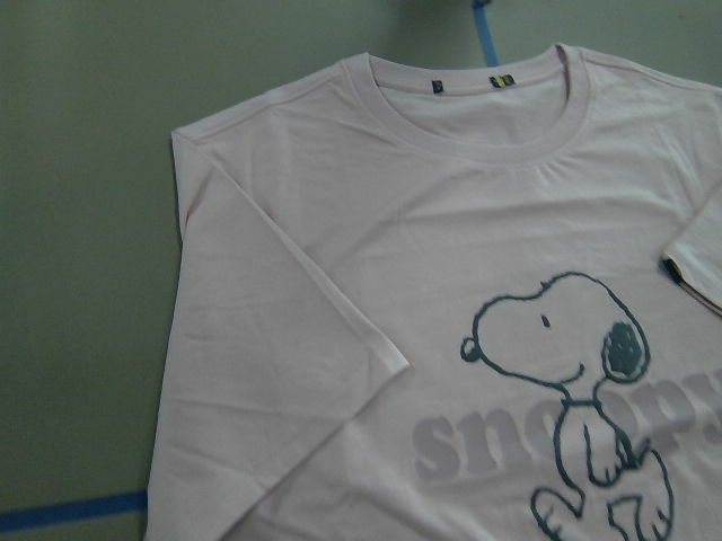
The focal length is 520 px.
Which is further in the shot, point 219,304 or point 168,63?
point 168,63

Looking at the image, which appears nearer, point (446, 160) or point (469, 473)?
point (469, 473)

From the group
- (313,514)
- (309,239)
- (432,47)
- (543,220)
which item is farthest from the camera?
(432,47)

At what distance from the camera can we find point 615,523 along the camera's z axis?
29.1cm

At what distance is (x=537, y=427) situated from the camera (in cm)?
30.7

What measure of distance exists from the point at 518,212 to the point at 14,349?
12.64 inches

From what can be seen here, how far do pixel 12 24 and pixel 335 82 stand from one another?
236mm

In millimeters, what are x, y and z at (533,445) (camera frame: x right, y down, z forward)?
(99, 99, 302)

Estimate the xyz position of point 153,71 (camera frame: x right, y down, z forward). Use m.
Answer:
(-0.148, -0.144, 0.373)

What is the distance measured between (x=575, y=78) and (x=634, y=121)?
56 millimetres

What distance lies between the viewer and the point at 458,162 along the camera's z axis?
370 millimetres

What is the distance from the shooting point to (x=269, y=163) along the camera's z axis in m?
0.354

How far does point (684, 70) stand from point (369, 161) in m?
0.281

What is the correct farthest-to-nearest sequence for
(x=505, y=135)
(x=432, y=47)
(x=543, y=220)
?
(x=432, y=47), (x=505, y=135), (x=543, y=220)

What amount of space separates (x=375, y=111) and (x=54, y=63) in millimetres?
228

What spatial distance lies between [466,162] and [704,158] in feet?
0.612

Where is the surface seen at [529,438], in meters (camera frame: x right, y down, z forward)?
(0.097, 0.096, 0.304)

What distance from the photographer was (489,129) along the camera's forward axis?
1.259 feet

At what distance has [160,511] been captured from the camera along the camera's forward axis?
0.881 feet

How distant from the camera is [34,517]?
0.263 m

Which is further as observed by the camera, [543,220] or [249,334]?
[543,220]

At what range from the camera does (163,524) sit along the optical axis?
0.267m

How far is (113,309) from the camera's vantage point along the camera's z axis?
1.007 feet
